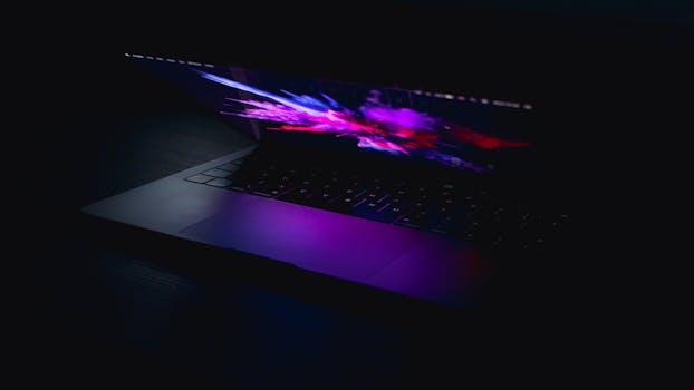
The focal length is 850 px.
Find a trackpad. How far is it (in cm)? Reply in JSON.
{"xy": [301, 236], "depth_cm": 53.9}
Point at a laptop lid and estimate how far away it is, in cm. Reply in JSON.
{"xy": [367, 119], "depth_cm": 60.5}
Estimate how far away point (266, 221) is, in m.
0.562
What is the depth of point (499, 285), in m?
0.489
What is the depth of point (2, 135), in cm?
73.6
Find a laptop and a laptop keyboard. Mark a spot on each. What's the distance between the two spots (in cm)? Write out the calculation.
Laptop: pixel (357, 181), depth ≈ 62.4 cm
Laptop keyboard: pixel (394, 202), depth ≈ 58.9 cm
Gap in the image plane ≈ 2.9 cm
Depth gap = 62.4 − 58.9 = 3.5 cm
Straight-line distance = √(gap in the image plane² + depth gap²) = √(2.9² + 3.5²) = 4.5 cm
